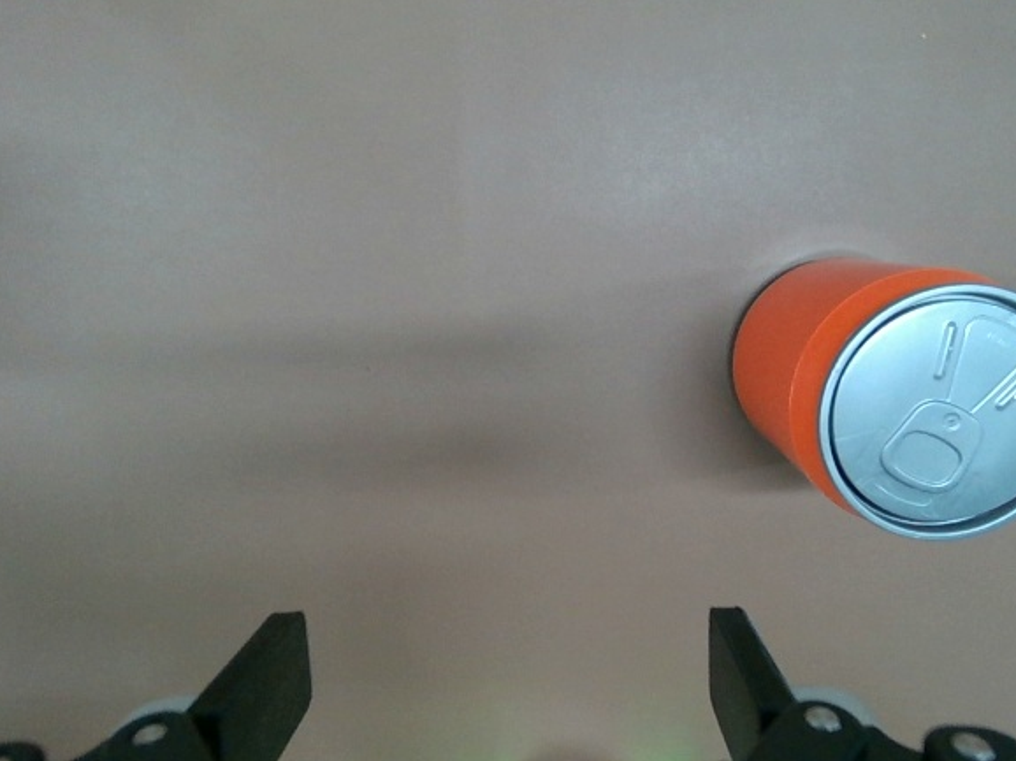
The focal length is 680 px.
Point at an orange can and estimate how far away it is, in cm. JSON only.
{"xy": [923, 394], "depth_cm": 43.1}
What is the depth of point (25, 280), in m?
0.63
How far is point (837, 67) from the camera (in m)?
0.57
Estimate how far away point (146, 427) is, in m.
0.66
